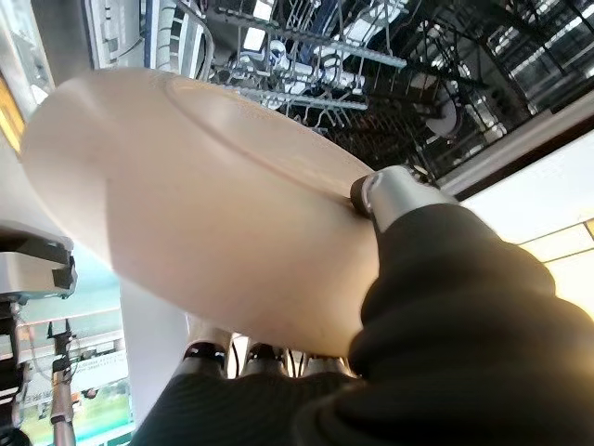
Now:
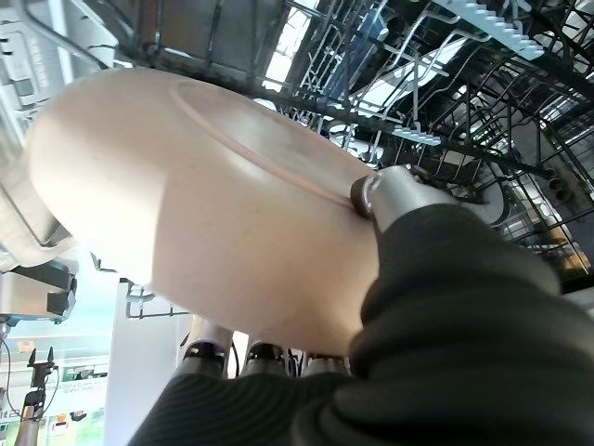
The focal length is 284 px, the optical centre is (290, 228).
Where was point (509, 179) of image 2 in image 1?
[460, 95]
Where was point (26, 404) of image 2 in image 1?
[54, 370]
